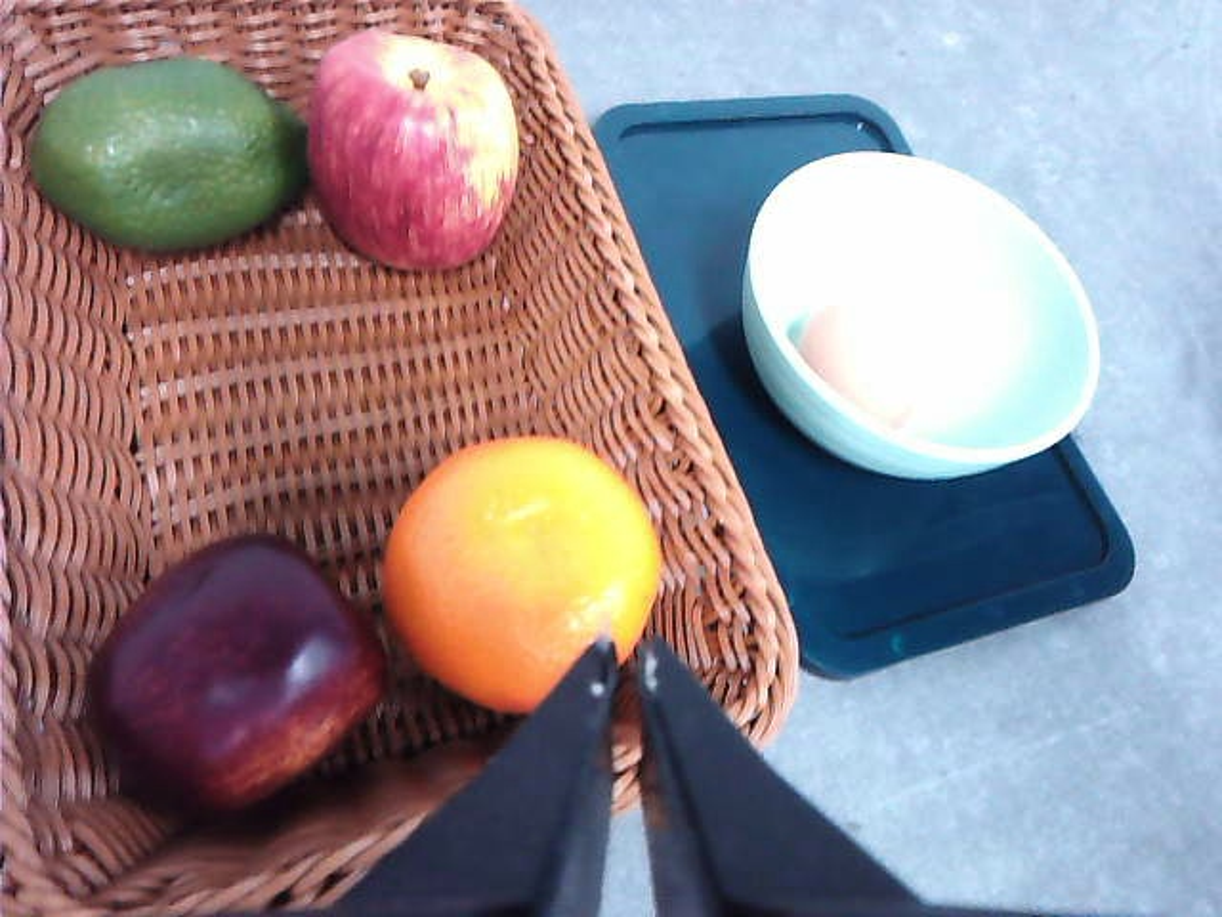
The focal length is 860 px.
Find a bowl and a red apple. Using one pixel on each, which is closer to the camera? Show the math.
Bowl: pixel (888, 247), depth ≈ 37.5 cm
Red apple: pixel (413, 125), depth ≈ 27.1 cm
Comparison: 27.1 < 37.5
Closer: red apple
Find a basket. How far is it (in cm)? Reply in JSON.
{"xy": [270, 381], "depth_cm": 29.3}
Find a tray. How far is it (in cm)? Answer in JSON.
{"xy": [898, 568], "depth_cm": 33.1}
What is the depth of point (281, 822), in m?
0.212
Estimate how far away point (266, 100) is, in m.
0.289
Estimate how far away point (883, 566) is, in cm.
33.0
